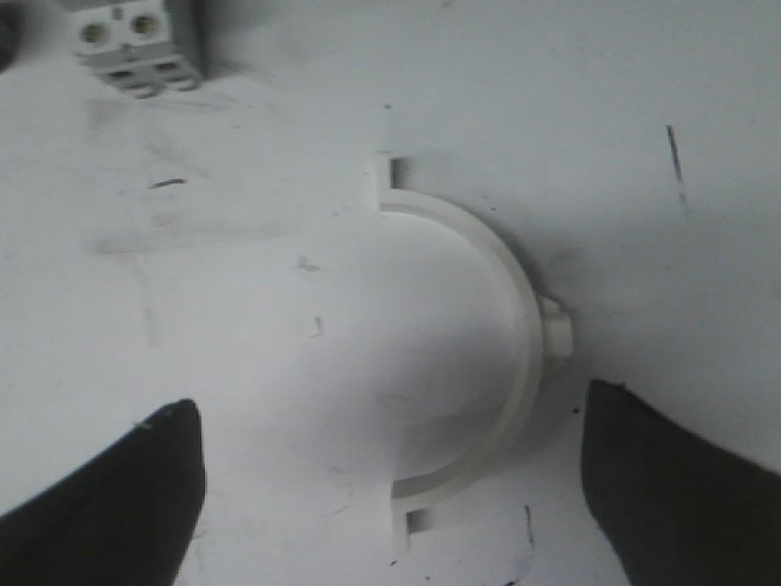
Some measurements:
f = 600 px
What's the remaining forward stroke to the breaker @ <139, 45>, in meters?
0.131 meters forward.

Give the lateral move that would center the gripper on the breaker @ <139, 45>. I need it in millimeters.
Best guess: 91 millimeters to the left.

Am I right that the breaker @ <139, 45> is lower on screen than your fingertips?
No.

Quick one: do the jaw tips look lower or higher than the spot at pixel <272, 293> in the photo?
In the photo, the jaw tips appear lower than the spot at pixel <272, 293>.

